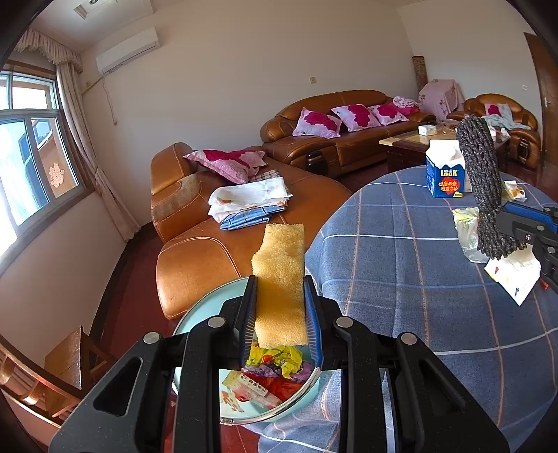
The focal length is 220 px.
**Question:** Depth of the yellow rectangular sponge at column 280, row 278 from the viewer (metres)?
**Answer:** 0.116 m

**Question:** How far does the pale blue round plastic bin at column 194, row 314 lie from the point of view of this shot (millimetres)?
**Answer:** 295 mm

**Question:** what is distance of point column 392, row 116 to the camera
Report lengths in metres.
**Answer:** 2.104 m

